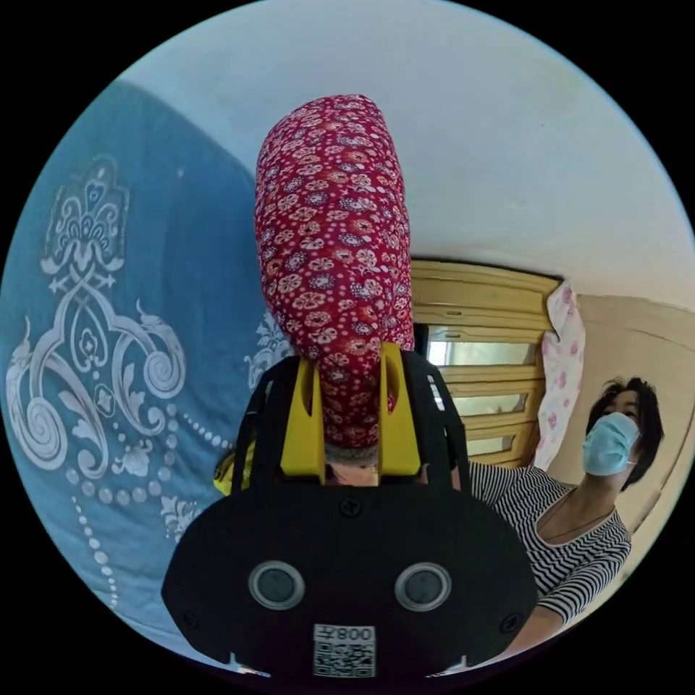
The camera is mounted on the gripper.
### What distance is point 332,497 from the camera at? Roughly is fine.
It's about 49 mm away.

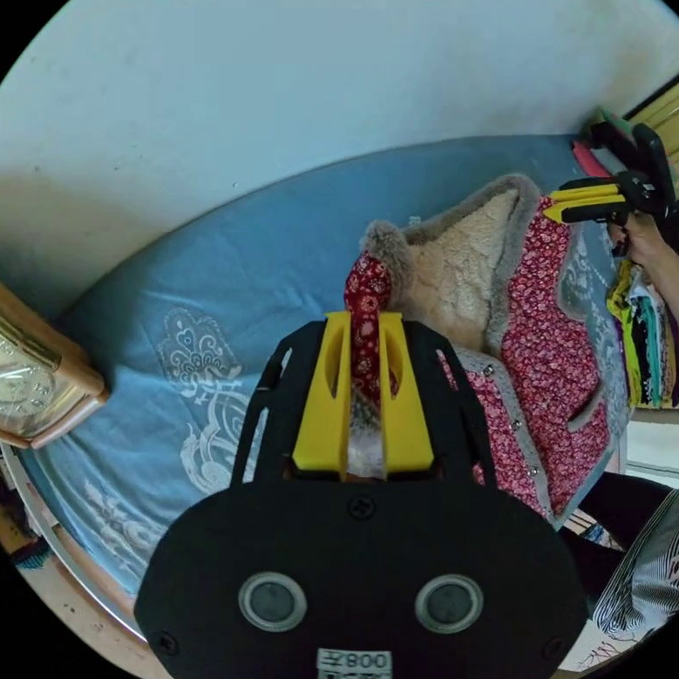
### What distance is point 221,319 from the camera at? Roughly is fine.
It's about 295 mm away.

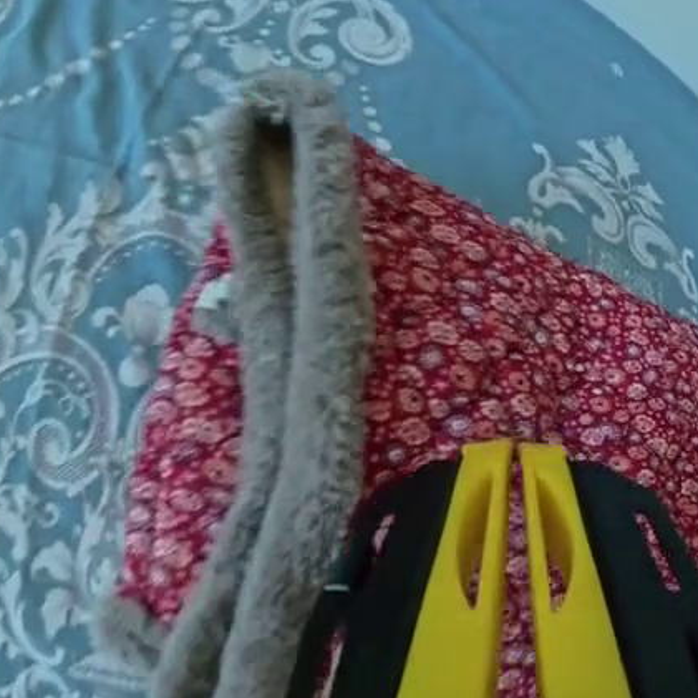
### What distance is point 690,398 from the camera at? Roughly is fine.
It's about 243 mm away.

